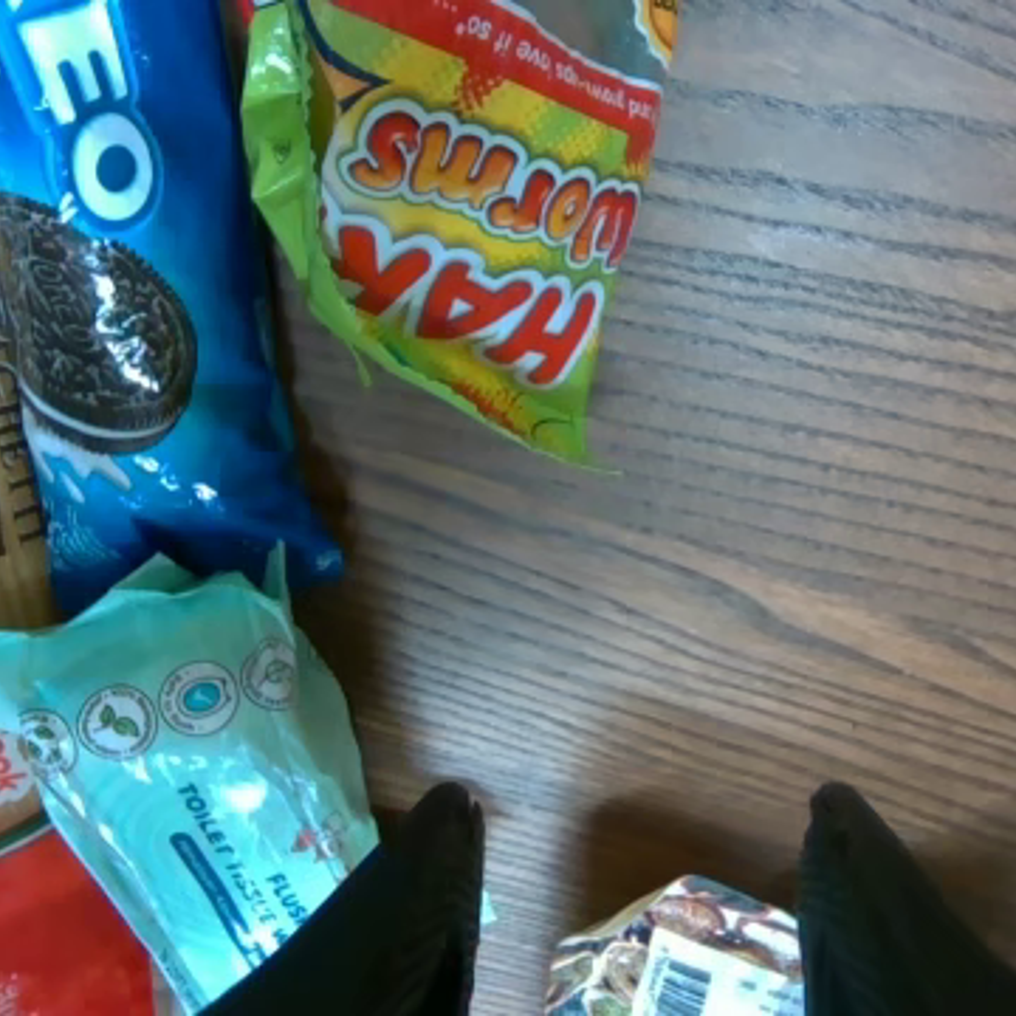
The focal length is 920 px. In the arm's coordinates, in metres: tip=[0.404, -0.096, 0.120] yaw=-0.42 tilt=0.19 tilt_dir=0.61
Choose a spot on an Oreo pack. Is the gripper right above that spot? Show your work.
Oreo pack: at (91, 80)
Spot straight below the gripper: (576, 494)
Error right in the picture ≈ -0.081 m
Error up in the picture ≈ 0.084 m
Picture right, in the arm's axes = (cos(yaw), sin(yaw)) = (cos(-0.42), sin(-0.42)) = (0.913, -0.408)
Picture up, in the arm's axes = (-sin(yaw), cos(yaw)) = (0.408, 0.913)
Move = error right × picture right + error up × picture up = -0.081 × (0.913, -0.408) + 0.084 × (0.408, 0.913) = (-0.040, 0.110) m
Target = tip + move = (0.404, -0.096) + (-0.040, 0.110) = (0.364, 0.014) m
Length of the move = √((-0.040)² + 0.110²) = 0.117 m
Lined up (within 0.02 m)? 0.117 ≥ 0.02, so no
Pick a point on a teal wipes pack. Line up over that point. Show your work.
Teal wipes pack: at (170, 701)
Spot straight below the gripper: (576, 494)
Error right in the picture ≈ -0.079 m
Error up in the picture ≈ -0.027 m
Picture right, in the arm's axes = (cos(yaw), sin(yaw)) = (cos(-0.42), sin(-0.42)) = (0.913, -0.408)
Picture up, in the arm's axes = (-sin(yaw), cos(yaw)) = (0.408, 0.913)
Move = error right × picture right + error up × picture up = -0.079 × (0.913, -0.408) + (-0.027) × (0.408, 0.913) = (-0.083, 0.008) m
Target = tip + move = (0.404, -0.096) + (-0.083, 0.008) = (0.321, -0.088) m
Length of the move = √((-0.083)² + 0.008²) = 0.083 m
Lined up already (within 0.02 m)? 0.083 ≥ 0.02, so no
